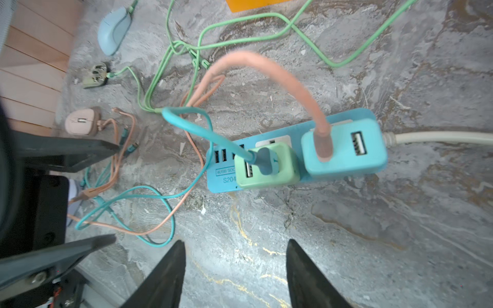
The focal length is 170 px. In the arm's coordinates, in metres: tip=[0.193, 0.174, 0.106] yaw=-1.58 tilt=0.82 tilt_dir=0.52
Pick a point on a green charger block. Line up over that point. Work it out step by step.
Green charger block: pixel (288, 175)
Going straight down, the gripper lands at: (282, 223)
Offset right in the picture ≈ 0.026 m
Offset up in the picture ≈ 0.038 m
Picture right, in the arm's axes = (cos(yaw), sin(yaw)) = (cos(-1.58), sin(-1.58)) = (-0.009, -1.000)
Picture up, in the arm's axes = (-sin(yaw), cos(yaw)) = (1.000, -0.009)
Move = offset right × picture right + offset up × picture up = 0.026 × (-0.009, -1.000) + 0.038 × (1.000, -0.009) = (0.038, -0.026) m
Target = tip + move = (0.193, 0.174) + (0.038, -0.026) = (0.231, 0.148) m
Length of the move = √(0.038² + (-0.026)²) = 0.046 m
Already lined up (within 0.02 m)? 0.046 ≥ 0.02, so no
